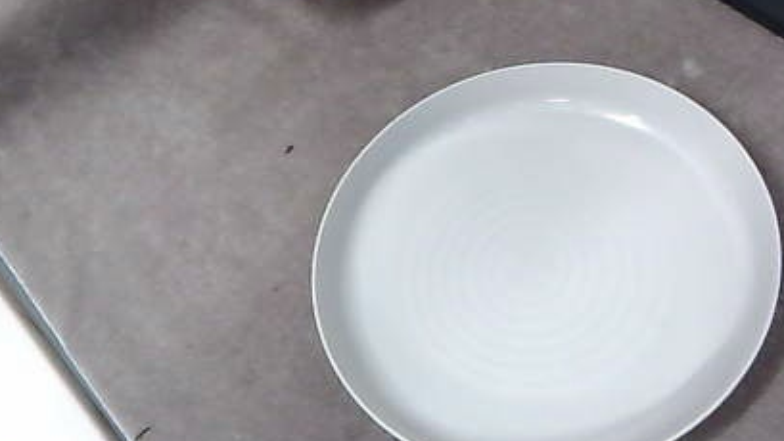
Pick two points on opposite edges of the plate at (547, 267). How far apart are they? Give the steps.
Physical size ≈ 18.6 cm
Edge pixels: (313, 271), (779, 271)
Apparent size = 779 - 313 = 466 px
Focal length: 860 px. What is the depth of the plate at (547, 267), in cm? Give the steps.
Distance = focal length × physical size / apparent size = 860 × 18.6 / 466 = 34.3 cm
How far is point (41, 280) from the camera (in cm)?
46.4
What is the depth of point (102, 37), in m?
0.521
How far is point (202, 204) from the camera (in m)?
0.447
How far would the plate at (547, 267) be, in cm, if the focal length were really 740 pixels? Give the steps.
Distance = focal length × physical size / apparent size = 740 × 18.6 / 466 = 29.5 cm
